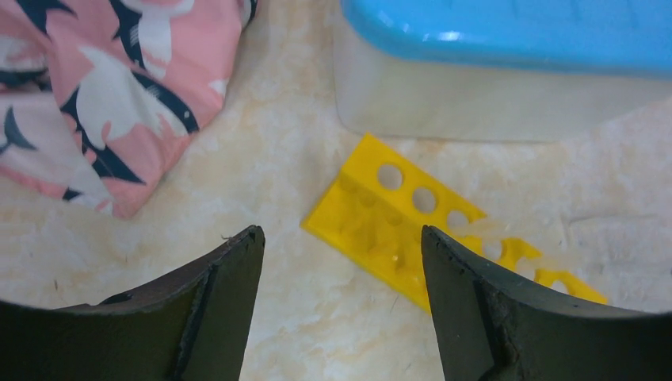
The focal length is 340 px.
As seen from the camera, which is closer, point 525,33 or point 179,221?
point 525,33

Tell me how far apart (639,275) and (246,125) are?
0.458 meters

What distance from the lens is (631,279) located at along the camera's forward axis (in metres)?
0.374

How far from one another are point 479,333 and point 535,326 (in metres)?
0.027

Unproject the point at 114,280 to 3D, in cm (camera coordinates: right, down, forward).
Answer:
(-19.7, 7.8, 29.4)

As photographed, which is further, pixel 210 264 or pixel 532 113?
pixel 532 113

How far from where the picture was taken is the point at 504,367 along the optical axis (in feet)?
0.243

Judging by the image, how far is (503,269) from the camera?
9.5 cm

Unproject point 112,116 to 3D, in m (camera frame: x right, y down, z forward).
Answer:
(-0.188, -0.061, 0.278)

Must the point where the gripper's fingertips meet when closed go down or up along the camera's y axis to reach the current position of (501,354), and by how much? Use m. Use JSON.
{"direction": "down", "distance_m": 0.017}

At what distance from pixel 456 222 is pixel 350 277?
0.386ft

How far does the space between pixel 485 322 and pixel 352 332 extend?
0.252 metres

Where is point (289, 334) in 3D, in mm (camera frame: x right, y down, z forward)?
(-47, 129, 306)

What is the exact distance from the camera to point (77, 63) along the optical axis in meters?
0.255

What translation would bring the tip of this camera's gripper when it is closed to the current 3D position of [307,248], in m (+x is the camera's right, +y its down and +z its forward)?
(-0.033, 0.035, 0.178)

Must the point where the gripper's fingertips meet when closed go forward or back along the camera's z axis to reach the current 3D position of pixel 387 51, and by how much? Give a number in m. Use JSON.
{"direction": "forward", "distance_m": 0.042}

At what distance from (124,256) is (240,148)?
142 mm

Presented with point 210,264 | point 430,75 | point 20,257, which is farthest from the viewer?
point 20,257

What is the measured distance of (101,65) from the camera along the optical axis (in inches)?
10.26

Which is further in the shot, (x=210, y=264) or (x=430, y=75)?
(x=430, y=75)

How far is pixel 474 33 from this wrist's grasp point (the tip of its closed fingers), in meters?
0.133

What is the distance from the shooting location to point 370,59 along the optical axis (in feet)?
0.772

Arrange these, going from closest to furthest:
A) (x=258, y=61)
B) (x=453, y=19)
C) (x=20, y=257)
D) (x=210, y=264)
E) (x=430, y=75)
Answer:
(x=210, y=264), (x=453, y=19), (x=430, y=75), (x=20, y=257), (x=258, y=61)

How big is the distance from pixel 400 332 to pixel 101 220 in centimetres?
29.2

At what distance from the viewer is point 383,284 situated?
33.0 cm

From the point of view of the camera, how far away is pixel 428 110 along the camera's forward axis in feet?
0.983

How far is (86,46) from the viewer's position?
255mm
